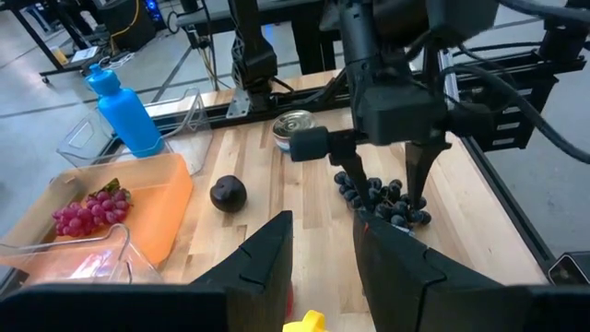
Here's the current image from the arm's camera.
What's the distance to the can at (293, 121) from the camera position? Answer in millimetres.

572 millimetres

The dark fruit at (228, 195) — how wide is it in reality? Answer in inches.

2.2 inches

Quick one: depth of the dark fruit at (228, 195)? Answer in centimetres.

46.3 centimetres

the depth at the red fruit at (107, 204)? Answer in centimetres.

50.7 centimetres

